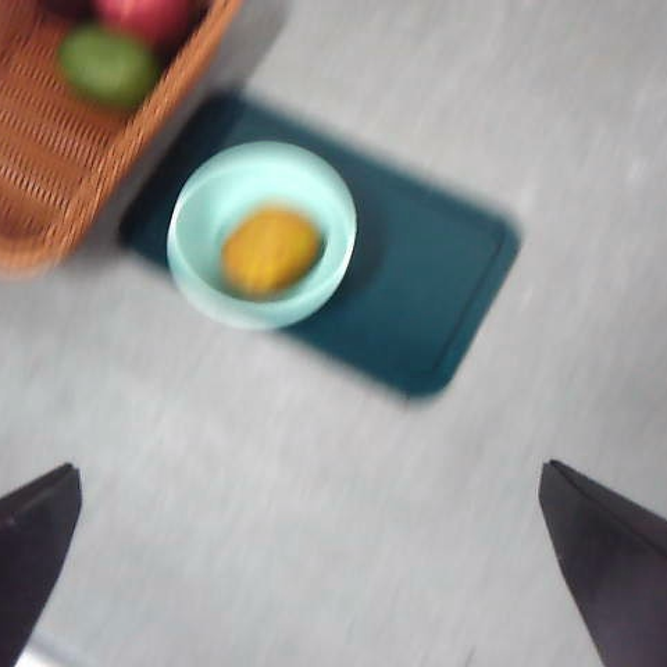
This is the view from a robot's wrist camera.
left or right of the jaws: the mint-green bowl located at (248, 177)
Left
Which way, and how far, should the hand shift sideways to be centered on the green fruit?
Left: 14.0 centimeters
For the red apple located at (157, 21), what's the left/right correction for the gripper?
Left: 10.8 centimeters
From what the wrist cam shows, up or down to be dead-on the mint-green bowl?
Up
By how much should the gripper move forward to bring its tips level with the mint-green bowl?
Roughly 33.5 centimeters
How far should the end effector advance along its axis to be level with the green fruit?
Roughly 37.1 centimeters
